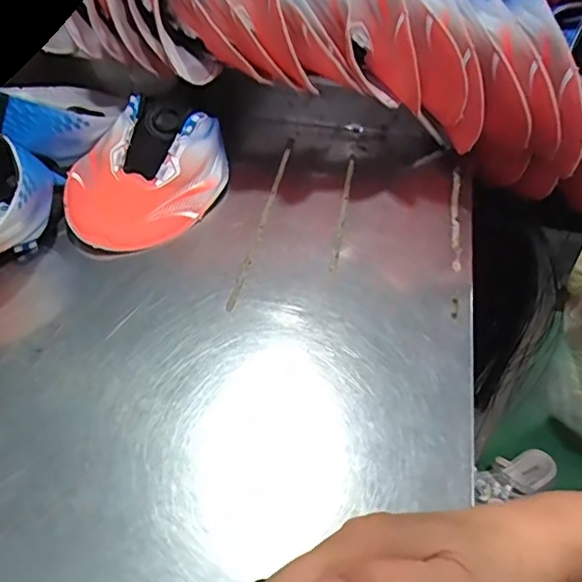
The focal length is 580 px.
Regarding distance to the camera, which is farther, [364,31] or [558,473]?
[558,473]

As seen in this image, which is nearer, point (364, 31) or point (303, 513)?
point (303, 513)

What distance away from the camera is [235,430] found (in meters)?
0.428

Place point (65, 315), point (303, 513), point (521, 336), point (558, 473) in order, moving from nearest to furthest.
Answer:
1. point (303, 513)
2. point (65, 315)
3. point (521, 336)
4. point (558, 473)

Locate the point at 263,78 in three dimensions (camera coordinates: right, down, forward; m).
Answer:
(-0.028, -0.214, 0.588)

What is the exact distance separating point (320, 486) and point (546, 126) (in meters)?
0.388

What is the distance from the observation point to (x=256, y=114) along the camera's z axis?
69.8cm

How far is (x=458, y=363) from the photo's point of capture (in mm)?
474

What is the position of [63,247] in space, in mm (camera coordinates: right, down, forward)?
(-218, -41, 560)

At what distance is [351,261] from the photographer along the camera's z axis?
21.23 inches

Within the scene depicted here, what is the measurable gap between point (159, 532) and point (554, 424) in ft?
3.841

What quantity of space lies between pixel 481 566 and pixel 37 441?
1.055 feet

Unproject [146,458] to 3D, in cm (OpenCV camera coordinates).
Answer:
(-10.2, 11.8, 41.0)

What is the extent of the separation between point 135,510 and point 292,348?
0.551 feet

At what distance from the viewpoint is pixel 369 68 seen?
59.2 centimetres

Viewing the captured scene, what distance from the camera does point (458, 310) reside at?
510mm

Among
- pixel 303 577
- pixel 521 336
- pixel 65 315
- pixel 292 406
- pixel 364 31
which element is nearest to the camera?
pixel 303 577

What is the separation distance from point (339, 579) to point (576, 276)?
877mm

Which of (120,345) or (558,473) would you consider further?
(558,473)

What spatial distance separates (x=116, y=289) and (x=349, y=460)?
257 mm

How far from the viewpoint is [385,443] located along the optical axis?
42.3cm

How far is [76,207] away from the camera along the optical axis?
55.5 centimetres

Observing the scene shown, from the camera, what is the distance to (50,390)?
1.461 feet
